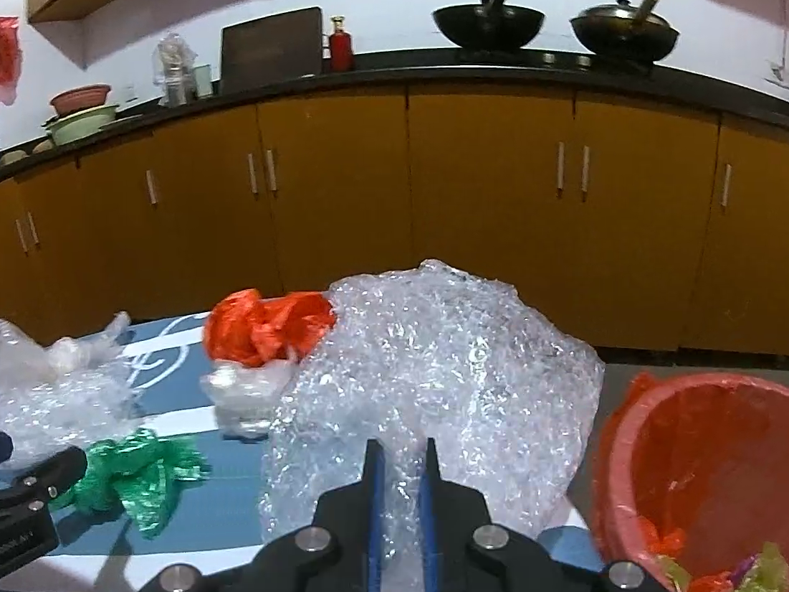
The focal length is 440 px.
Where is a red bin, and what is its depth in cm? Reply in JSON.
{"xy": [739, 461], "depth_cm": 31.1}
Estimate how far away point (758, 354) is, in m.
1.052
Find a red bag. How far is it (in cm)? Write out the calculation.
Pixel: (245, 329)
Edge pixels: (267, 362), (270, 299)
Span in pixels = √((270 - 267)² + (362 - 299)²) = 63 px
Physical span ≈ 4.4 cm
Depth = focal length × physical span / span in pixels = 440 × 4.4 / 63 = 30.7 cm
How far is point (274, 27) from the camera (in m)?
1.254
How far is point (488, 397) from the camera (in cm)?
13.1
